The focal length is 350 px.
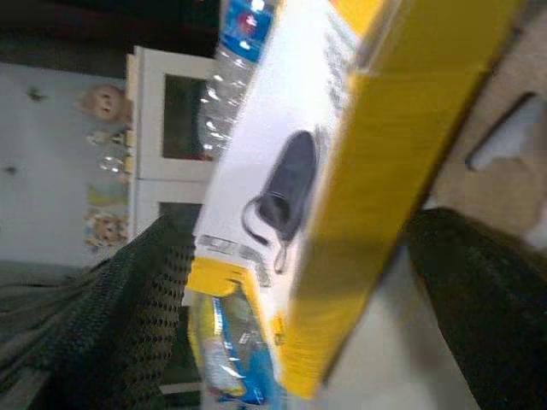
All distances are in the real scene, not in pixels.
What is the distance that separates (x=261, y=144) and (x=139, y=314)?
0.10 meters

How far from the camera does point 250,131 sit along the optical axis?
157mm

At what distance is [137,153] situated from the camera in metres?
0.92

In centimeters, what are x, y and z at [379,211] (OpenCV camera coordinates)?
(2.9, 0.2, 9.5)

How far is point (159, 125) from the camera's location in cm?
93.2

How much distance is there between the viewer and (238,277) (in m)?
0.22

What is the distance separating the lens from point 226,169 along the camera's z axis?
0.567ft

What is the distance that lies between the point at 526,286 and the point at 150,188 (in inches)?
37.56

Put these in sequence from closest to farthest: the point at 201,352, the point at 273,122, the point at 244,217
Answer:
the point at 273,122 → the point at 244,217 → the point at 201,352

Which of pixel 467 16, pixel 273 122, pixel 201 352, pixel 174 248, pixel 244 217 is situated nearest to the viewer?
pixel 467 16

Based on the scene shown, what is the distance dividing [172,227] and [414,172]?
0.06 metres

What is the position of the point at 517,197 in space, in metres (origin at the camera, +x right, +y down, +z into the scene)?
(0.052, -0.001, 0.073)

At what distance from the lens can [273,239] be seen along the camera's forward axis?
7.19 inches

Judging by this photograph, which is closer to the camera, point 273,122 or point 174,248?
point 174,248

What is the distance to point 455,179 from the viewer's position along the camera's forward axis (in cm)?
8.6

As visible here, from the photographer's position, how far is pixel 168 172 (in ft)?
3.11

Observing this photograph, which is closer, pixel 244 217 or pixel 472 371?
pixel 472 371

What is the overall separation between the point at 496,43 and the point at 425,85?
0.01m

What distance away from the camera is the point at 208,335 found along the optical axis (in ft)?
0.85

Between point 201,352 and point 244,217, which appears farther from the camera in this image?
point 201,352

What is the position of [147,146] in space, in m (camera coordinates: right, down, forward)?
(-0.345, -0.154, 0.926)
